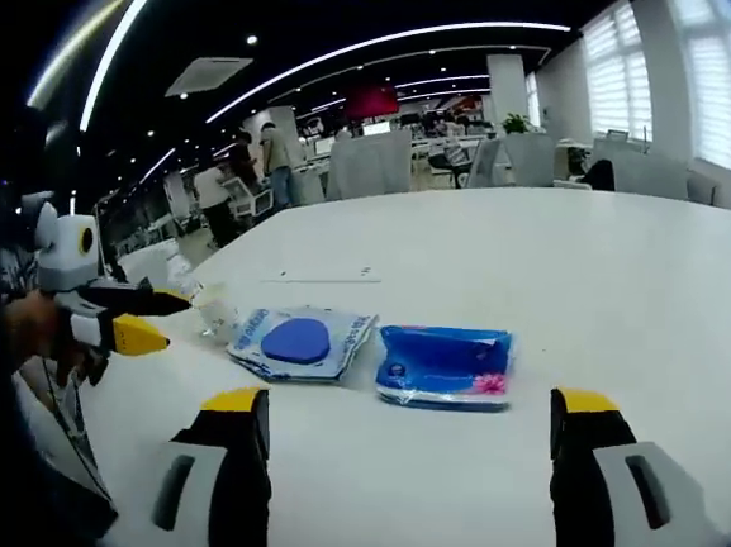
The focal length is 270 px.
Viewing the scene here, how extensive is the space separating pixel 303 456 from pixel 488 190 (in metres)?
0.92

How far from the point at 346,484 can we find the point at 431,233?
53.0 cm

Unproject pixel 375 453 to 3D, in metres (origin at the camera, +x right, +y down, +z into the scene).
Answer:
(0.004, 0.166, 0.206)

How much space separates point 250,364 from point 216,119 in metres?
6.35

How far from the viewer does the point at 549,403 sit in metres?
0.19

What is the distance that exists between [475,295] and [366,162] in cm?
95.3

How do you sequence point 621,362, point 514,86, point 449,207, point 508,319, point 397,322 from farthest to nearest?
point 514,86, point 449,207, point 397,322, point 508,319, point 621,362

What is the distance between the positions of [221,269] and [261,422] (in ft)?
2.54

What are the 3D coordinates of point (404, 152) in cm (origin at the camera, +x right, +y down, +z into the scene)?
(15.7, -52.1, 105.7)

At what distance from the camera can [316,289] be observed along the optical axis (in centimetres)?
49.6

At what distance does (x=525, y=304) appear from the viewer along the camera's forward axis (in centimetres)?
32.1

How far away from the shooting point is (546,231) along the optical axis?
19.27 inches

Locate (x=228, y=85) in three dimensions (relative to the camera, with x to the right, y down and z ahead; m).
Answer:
(-2.504, -3.174, 3.309)

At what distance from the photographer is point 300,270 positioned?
0.59 metres

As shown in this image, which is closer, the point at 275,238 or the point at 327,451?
the point at 327,451

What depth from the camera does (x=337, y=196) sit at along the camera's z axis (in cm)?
124.8

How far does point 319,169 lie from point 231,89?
2520 millimetres

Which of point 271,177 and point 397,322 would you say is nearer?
point 397,322

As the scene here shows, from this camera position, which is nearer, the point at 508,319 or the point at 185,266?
the point at 508,319

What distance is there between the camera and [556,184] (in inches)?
58.24

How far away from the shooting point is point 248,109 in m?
4.77

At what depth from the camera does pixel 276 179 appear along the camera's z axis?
3.30 meters

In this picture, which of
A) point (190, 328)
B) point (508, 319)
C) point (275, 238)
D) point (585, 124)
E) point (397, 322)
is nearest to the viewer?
point (508, 319)
